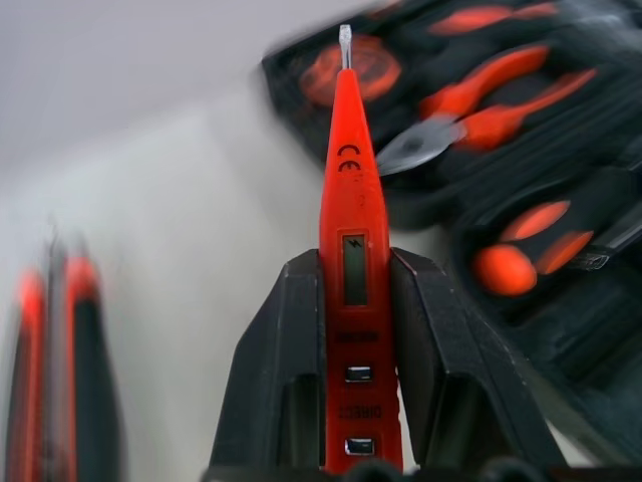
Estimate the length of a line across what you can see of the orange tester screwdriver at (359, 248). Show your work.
Real span ≈ 1.5 cm
Endpoints: (319, 250), (388, 248)
Span in the image = sqrt((388 - 319)^2 + (250 - 248)^2) = 69 px
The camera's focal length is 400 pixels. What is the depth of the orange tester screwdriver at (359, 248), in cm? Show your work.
Distance from the camera = focal length * real span / span in the image = 400 * 1.5 / 69 = 8.7 cm
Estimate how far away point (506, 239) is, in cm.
15.2
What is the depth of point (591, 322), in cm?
14.1
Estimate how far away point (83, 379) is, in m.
0.134
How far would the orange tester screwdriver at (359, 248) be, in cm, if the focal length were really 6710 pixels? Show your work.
Distance from the camera = focal length * real span / span in the image = 6710 * 1.5 / 69 = 145.9 cm
